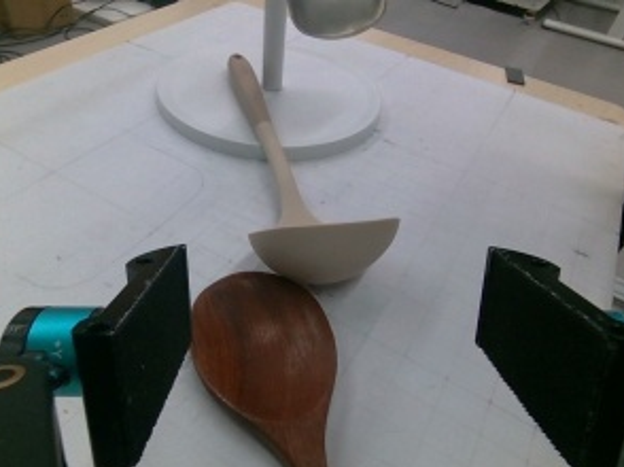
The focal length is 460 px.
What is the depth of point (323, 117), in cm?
40.0
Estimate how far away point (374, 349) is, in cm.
25.4
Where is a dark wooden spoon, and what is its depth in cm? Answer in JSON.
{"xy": [264, 351], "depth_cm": 24.1}
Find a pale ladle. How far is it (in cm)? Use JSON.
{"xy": [317, 251], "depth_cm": 24.0}
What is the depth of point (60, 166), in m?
0.339
